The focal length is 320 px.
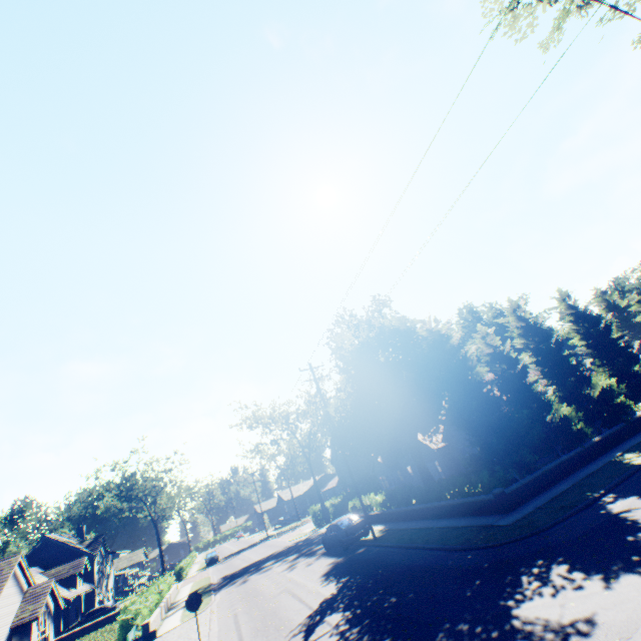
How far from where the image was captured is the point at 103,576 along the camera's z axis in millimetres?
44250

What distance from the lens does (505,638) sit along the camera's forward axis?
21.0 ft

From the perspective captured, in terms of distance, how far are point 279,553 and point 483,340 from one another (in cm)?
2750

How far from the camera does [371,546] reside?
61.6 ft

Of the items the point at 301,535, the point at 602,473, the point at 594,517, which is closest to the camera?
the point at 594,517

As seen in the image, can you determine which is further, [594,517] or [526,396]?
[526,396]

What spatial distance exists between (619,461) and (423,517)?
10498mm

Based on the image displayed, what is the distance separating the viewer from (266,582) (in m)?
20.6

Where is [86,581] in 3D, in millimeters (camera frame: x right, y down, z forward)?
(-29575, 32995, 40531)

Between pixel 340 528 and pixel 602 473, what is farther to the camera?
pixel 340 528

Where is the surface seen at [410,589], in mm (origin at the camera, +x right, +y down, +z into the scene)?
(2961, 8882, 10586)

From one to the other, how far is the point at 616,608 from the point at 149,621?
2273 cm

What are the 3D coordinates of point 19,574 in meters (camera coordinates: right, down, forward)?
(-23.80, 20.08, 25.34)

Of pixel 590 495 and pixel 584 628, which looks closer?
pixel 584 628

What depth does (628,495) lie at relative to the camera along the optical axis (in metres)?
10.9

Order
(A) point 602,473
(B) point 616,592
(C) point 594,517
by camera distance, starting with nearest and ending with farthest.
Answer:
(B) point 616,592 < (C) point 594,517 < (A) point 602,473

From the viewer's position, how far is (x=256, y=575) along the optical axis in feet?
80.5

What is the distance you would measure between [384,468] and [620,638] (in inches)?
1460

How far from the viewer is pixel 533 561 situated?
900 centimetres

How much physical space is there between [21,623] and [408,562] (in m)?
29.8

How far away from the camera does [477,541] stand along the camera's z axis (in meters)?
12.1

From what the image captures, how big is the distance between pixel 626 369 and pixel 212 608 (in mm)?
32336

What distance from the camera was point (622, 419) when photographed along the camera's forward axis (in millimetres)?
19031
